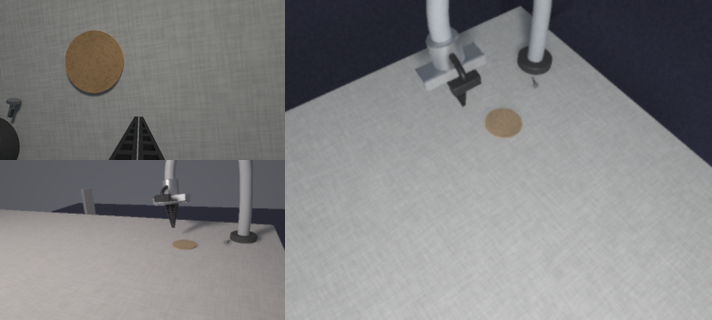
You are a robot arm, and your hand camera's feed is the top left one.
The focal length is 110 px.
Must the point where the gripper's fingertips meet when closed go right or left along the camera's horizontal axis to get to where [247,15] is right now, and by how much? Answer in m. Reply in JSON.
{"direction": "right", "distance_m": 0.126}

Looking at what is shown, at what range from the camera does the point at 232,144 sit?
0.14m

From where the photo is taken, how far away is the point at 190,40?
0.14 m

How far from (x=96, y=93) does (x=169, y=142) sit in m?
0.12

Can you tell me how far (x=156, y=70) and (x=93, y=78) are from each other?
87 mm

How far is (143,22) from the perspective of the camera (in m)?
0.14

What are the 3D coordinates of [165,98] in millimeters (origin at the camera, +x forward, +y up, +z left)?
(144, -25, -30)

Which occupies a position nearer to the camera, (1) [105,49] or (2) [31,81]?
(1) [105,49]

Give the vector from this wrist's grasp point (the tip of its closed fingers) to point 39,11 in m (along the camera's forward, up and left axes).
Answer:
(0.053, 0.144, 0.151)

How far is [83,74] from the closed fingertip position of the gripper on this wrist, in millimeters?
101

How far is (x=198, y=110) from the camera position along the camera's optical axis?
5.48 inches

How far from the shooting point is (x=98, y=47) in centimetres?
15.1

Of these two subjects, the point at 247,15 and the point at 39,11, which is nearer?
the point at 247,15

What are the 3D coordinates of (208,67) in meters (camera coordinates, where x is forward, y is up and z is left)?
(0.136, 0.015, -0.081)

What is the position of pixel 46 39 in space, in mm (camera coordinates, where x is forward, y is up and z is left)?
(166, 62, 145)

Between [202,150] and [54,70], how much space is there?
23.4 centimetres

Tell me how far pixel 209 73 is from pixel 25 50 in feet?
0.88

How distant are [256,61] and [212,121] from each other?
87 mm

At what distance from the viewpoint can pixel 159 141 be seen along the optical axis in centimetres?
14.7

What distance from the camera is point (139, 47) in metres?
0.15

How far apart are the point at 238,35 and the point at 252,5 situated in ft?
0.12

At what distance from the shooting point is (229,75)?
13.3cm

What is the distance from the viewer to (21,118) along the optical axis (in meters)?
0.18

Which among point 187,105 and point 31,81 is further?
point 31,81
